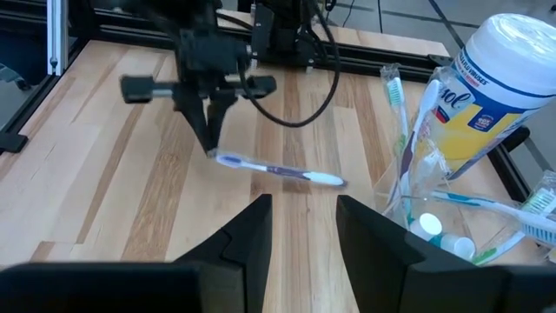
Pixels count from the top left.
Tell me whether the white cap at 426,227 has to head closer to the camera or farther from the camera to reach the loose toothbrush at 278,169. Farther
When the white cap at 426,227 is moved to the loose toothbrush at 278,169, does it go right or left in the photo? Left
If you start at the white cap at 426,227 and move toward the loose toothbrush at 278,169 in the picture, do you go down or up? Up
